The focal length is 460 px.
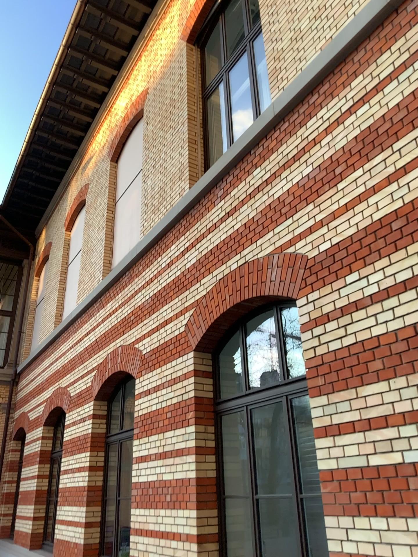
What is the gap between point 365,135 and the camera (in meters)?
3.47

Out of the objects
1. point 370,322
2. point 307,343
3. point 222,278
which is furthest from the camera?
point 222,278

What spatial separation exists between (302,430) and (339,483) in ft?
2.49

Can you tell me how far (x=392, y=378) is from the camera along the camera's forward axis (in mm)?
2863

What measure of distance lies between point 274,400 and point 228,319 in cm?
98

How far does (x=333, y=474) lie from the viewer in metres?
3.11

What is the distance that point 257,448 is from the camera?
420cm

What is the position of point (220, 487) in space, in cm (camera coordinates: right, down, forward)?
(12, 215, 462)

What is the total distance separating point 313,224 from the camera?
3793 millimetres

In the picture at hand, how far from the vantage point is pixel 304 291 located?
3.74 metres

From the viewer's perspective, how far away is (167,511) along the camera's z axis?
4.63 meters

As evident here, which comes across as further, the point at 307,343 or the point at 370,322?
the point at 307,343

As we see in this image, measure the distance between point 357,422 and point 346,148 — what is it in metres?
2.05

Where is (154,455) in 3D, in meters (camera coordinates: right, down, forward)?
(-0.57, 1.94, 4.93)

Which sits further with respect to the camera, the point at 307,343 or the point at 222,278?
the point at 222,278

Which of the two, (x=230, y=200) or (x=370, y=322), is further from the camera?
(x=230, y=200)

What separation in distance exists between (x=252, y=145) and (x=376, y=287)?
230cm

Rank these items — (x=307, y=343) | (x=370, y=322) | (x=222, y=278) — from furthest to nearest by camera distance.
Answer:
1. (x=222, y=278)
2. (x=307, y=343)
3. (x=370, y=322)

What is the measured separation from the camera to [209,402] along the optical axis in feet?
16.1

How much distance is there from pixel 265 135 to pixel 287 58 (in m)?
0.79

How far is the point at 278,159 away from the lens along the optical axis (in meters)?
4.36

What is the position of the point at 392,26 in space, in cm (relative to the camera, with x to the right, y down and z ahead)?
(136, -183, 342)

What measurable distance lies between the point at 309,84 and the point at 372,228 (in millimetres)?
1709
